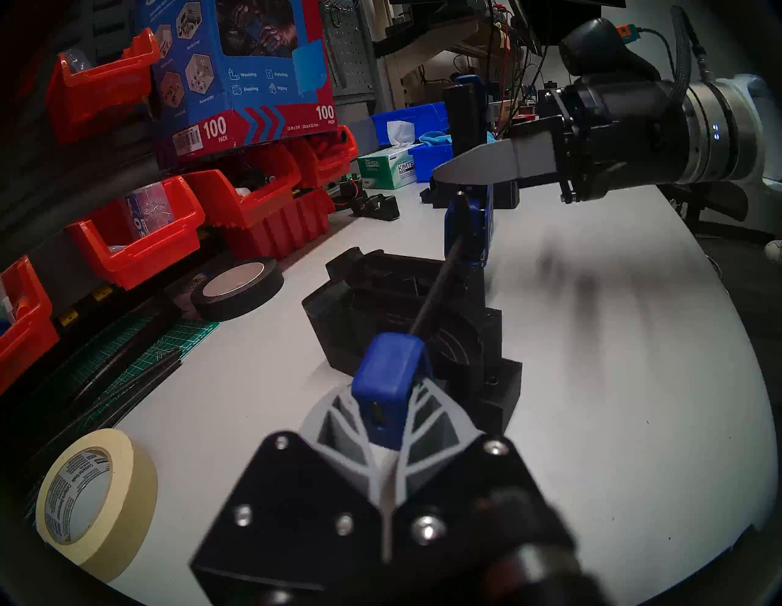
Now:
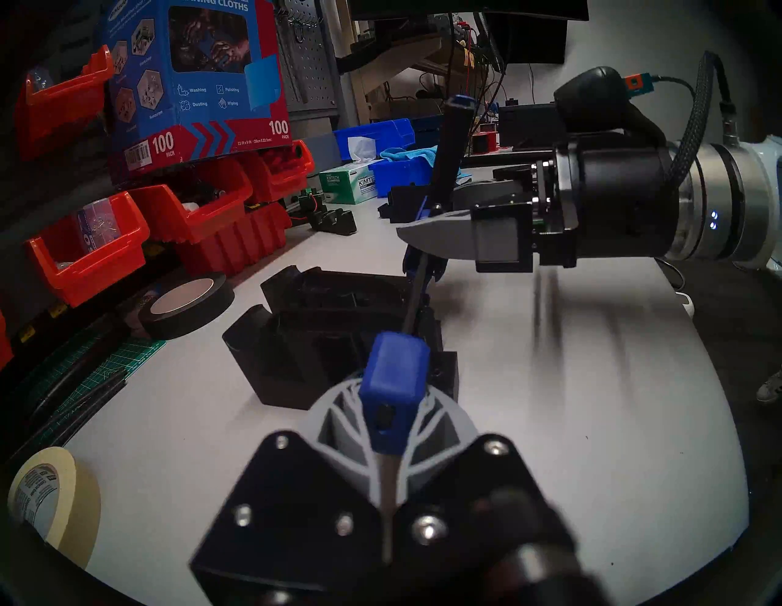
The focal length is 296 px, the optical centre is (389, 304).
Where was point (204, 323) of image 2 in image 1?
[255, 306]
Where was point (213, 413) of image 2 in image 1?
[276, 391]
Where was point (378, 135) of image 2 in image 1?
[416, 119]
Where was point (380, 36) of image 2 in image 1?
[418, 19]
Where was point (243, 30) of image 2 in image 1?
[289, 14]
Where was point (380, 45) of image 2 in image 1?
[417, 29]
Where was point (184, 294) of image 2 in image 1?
[235, 278]
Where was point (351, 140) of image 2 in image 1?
[390, 124]
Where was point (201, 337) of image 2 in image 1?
[255, 319]
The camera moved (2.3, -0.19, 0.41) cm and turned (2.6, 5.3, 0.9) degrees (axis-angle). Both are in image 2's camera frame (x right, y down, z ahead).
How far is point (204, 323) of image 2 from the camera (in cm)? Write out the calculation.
Same point in image 1: (255, 306)
Lens distortion: too large to triangulate
Estimated depth ≈ 30.5 cm
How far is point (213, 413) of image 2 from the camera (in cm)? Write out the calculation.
Same point in image 1: (276, 391)
Lens distortion: too large to triangulate
Estimated depth ≈ 19.5 cm
